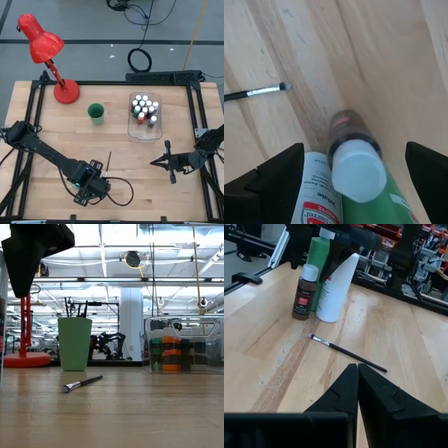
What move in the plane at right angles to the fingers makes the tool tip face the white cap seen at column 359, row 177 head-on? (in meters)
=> Right 0.001 meters, down 0.005 meters
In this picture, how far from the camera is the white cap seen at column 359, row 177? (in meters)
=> Approx. 0.095 meters
